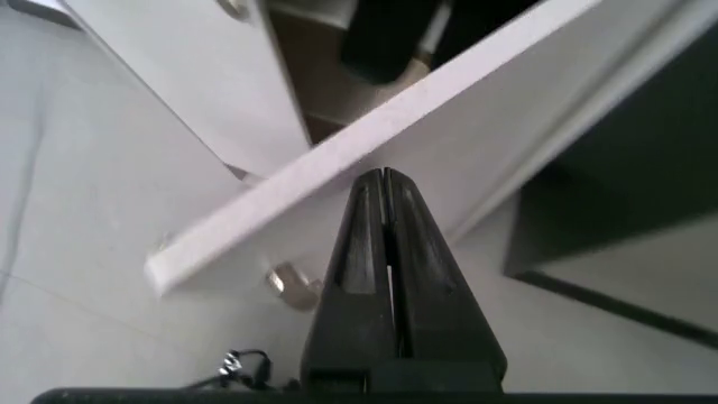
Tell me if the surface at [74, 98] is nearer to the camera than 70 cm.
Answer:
nope
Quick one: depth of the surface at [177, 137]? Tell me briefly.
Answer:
104.1 cm.
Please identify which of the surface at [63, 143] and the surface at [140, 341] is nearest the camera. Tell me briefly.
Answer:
The surface at [140, 341] is closest.
